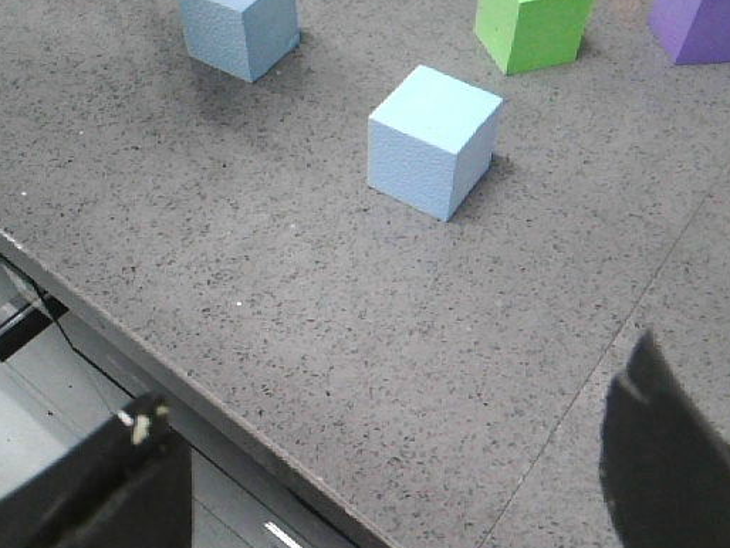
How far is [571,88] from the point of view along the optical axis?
1.691ft

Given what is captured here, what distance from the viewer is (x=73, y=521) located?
8.1 cm

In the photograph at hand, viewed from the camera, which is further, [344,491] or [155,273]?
[155,273]

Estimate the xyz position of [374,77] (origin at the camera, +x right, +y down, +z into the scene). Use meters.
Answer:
(0.007, -0.148, 0.520)

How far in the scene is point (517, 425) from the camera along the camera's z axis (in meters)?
0.356

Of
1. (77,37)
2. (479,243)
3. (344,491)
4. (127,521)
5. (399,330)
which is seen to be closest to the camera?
(127,521)

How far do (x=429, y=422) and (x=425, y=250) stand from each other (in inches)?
4.36

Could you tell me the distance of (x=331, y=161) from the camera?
46.6 centimetres

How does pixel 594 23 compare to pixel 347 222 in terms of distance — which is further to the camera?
pixel 594 23

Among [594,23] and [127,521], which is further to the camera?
[594,23]

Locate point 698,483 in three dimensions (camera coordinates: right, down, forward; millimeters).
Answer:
(40, 25, 85)

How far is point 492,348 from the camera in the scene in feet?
1.254

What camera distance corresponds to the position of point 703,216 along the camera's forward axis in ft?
1.452

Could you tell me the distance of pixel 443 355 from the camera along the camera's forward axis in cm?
37.9

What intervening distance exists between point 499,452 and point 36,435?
1.143 m

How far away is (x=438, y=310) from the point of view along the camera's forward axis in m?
0.397

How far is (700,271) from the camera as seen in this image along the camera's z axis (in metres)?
0.416

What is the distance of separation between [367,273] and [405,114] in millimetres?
96

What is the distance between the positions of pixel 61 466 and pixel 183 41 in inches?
19.81

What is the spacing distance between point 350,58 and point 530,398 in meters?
0.300

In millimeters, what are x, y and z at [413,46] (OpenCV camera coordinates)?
(39, -179, 544)

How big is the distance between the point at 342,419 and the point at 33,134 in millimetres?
294

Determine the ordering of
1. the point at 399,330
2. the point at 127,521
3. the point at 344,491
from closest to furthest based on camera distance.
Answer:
1. the point at 127,521
2. the point at 344,491
3. the point at 399,330
